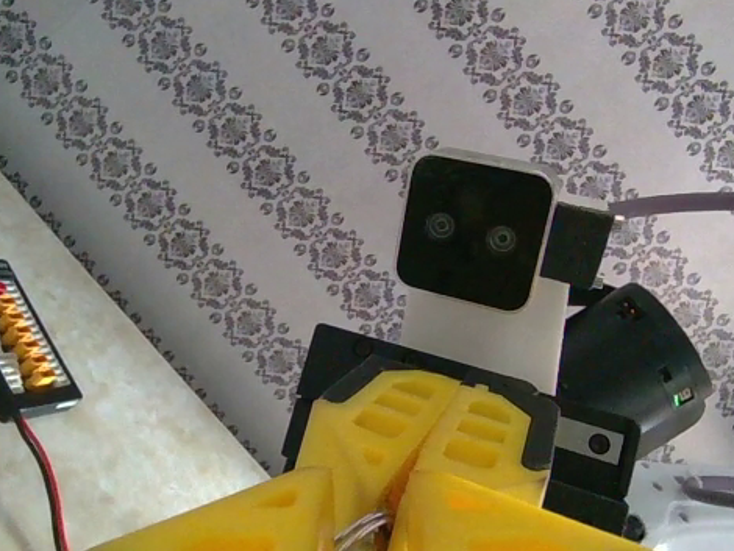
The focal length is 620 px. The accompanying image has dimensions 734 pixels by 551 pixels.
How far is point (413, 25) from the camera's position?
2.121 ft

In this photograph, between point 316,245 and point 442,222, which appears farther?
point 316,245

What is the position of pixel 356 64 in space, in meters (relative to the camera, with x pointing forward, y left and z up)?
(0.659, 0.011, 0.226)

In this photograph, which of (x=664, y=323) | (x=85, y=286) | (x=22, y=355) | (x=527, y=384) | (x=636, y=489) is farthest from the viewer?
(x=85, y=286)

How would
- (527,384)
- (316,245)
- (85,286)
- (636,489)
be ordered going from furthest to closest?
(316,245) → (85,286) → (636,489) → (527,384)

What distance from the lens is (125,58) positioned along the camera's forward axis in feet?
2.229

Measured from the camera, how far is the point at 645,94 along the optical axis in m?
0.640

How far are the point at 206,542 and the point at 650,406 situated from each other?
216 millimetres

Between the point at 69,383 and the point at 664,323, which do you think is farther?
the point at 69,383

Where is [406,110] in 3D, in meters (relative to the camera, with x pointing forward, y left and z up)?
(0.664, -0.043, 0.179)

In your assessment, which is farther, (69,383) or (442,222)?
(69,383)

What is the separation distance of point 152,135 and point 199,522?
0.686 metres

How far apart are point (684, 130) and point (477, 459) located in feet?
2.081

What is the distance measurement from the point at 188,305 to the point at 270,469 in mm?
226

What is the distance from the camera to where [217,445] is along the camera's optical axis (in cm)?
64.3

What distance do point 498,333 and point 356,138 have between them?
0.519m

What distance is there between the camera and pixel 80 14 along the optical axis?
2.211 ft

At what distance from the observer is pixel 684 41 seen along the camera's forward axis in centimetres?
62.7

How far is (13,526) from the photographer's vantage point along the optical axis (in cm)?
39.2

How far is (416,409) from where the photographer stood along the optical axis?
0.142 metres

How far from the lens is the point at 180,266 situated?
720 mm

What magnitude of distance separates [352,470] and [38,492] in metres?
0.401

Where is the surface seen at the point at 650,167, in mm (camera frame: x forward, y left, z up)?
(655, -303, 115)
